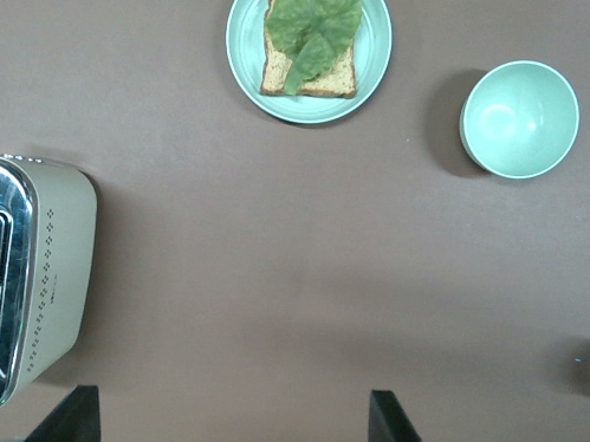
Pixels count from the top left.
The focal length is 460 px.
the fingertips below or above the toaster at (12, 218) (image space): below
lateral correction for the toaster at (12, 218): left
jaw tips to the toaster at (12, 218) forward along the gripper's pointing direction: 258 millimetres
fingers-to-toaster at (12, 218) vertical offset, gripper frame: 61 millimetres up
